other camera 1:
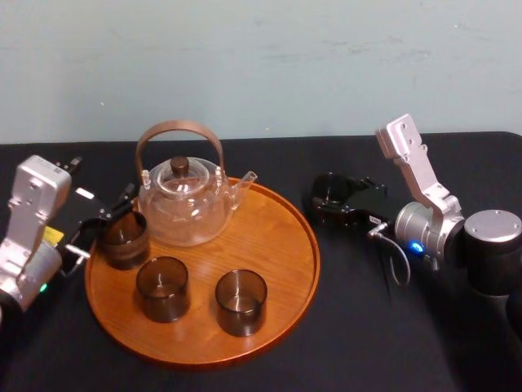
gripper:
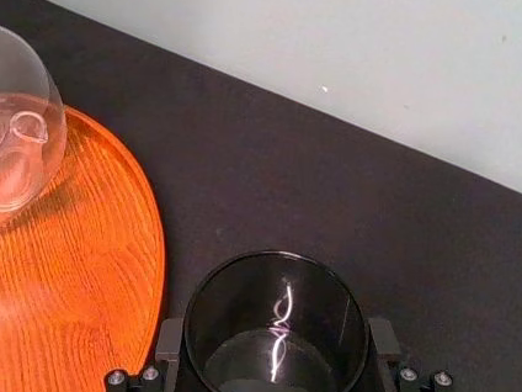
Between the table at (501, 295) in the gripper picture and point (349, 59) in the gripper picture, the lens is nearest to the table at (501, 295) in the gripper picture.
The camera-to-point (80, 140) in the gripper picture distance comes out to 326 mm.
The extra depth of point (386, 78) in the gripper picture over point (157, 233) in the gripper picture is 59 mm.
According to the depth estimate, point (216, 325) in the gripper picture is 203 mm from the camera.
